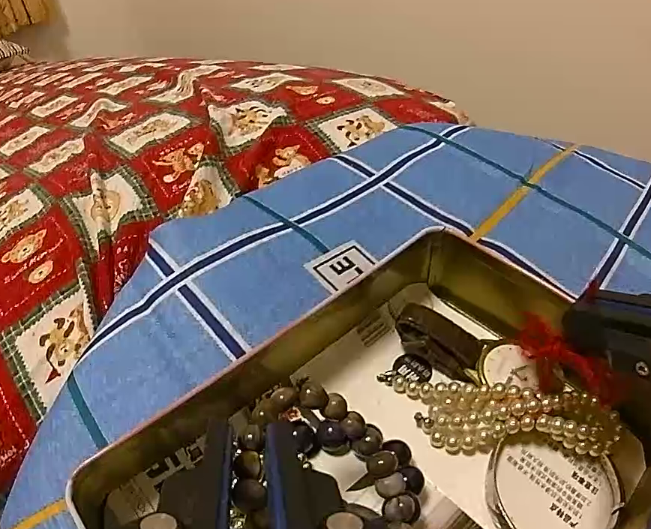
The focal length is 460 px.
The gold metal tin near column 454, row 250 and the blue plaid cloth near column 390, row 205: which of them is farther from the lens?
the blue plaid cloth
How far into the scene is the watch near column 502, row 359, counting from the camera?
approximately 7.8 in
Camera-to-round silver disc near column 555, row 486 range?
approximately 6.3 in
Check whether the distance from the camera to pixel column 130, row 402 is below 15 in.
yes
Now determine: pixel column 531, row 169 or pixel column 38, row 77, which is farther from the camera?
pixel column 38, row 77
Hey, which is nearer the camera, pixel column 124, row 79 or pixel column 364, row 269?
pixel column 364, row 269
